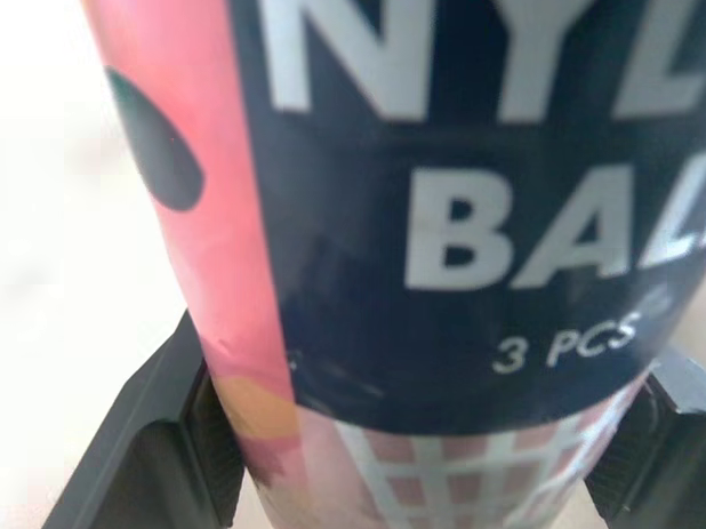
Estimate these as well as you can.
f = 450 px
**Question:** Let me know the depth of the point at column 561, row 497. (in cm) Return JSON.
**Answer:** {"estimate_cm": 6.3}

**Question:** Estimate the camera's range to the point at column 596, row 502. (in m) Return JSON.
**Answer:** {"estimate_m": 0.067}

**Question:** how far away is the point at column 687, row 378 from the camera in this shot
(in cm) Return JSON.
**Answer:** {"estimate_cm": 6.0}

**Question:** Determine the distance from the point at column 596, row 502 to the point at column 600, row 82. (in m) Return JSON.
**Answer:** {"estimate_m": 0.061}

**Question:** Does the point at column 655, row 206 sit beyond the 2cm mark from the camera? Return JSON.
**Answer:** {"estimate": true}

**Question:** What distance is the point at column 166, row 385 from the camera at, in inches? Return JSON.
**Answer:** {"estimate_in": 2.4}

